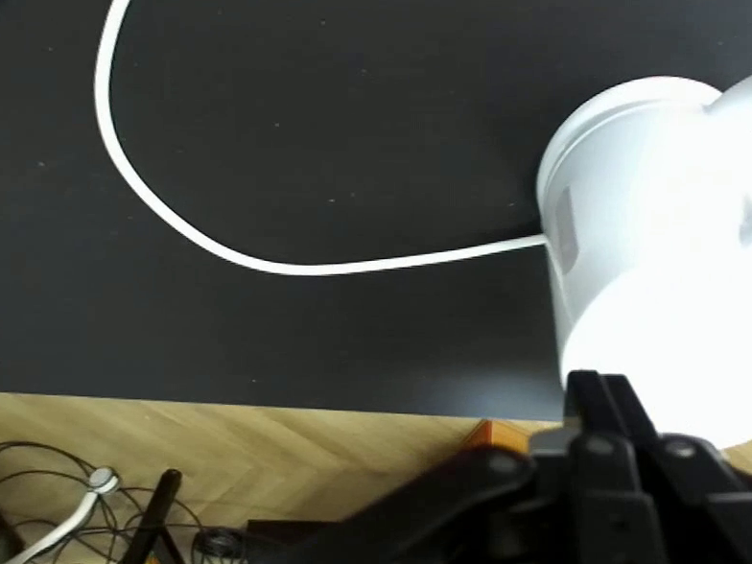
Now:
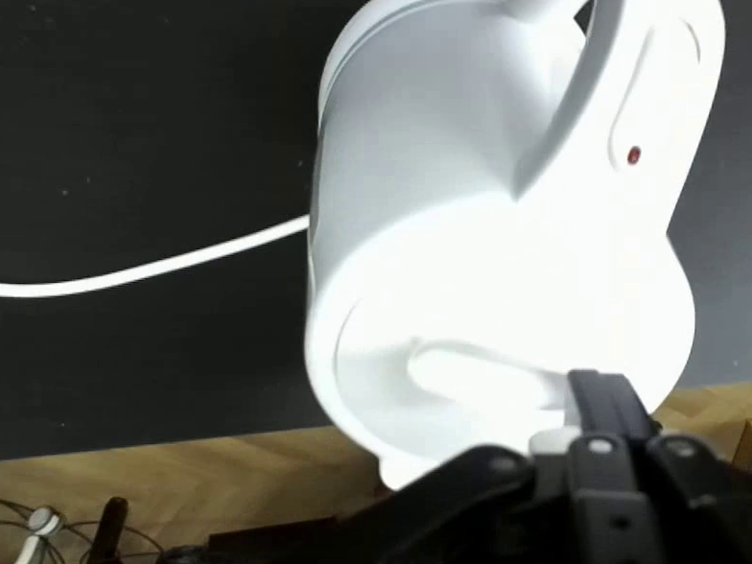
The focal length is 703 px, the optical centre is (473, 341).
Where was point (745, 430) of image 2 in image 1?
out of view
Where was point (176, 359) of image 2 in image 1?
[363, 339]
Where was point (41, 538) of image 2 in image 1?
[98, 496]
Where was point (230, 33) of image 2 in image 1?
[494, 105]
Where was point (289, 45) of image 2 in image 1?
[533, 119]
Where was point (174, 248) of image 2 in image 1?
[395, 252]
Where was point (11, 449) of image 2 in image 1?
[208, 392]
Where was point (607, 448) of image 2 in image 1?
on the gripper
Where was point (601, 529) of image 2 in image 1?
on the gripper
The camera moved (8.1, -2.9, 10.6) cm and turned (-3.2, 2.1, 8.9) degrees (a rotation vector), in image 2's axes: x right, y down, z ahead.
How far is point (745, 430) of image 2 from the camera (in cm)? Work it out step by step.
In image 1: out of view, so can't triangulate
Depth by eye ≈ 184.4 cm
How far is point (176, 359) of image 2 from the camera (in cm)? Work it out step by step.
In image 1: (363, 339)
Lens distortion: small
With the camera's turn undone = (363, 339) rotated by (3.2, -2.1, -8.9) degrees = (334, 319)
Shift in x = 334 − 176 = 158 px
Pixels from centre = 334 − 473 = -139 px
Depth = (focal length × move right − pixels from centre × move ahead) ÷ shift = (703 × 8.1 − (-139) × 10.6) ÷ 158 = (5694.3 − (-1473.4)) ÷ 158 = 7167.7 ÷ 158 = 45.4 cm
